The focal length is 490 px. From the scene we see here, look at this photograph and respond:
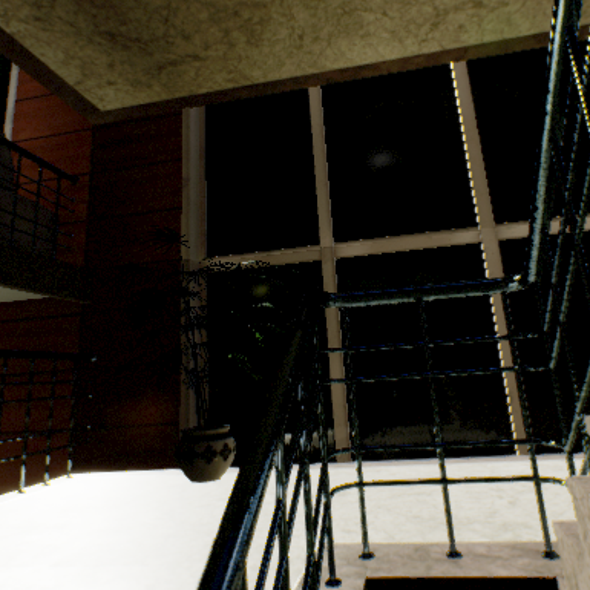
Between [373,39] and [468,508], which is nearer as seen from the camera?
[468,508]

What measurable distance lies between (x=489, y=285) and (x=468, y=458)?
219cm

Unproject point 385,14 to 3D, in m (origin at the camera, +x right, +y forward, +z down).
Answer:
(0.70, 3.53, -2.19)

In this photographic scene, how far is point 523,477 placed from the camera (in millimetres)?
1838

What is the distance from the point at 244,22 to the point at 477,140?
7.29ft

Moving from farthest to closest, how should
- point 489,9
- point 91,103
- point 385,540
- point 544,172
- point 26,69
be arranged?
point 91,103
point 26,69
point 489,9
point 385,540
point 544,172

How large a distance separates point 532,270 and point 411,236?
8.46 ft

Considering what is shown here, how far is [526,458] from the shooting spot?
3528 mm

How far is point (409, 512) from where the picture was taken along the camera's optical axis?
246cm

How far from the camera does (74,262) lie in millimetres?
4785

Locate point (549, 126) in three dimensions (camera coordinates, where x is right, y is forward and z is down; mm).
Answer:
(705, 1282, -471)

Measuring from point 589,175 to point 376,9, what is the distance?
3046 mm

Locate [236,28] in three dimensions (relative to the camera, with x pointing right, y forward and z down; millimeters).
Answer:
(-454, 3621, -2103)

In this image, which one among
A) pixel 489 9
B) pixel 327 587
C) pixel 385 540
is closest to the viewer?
pixel 327 587

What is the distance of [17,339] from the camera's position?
480 cm

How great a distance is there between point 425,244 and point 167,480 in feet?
8.98

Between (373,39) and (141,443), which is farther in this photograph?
(141,443)

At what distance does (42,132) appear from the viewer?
511cm

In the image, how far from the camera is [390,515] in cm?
244

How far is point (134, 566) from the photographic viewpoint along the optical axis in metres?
2.06

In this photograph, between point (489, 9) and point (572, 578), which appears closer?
point (572, 578)

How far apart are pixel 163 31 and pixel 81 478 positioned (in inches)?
141

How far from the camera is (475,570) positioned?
1727 millimetres
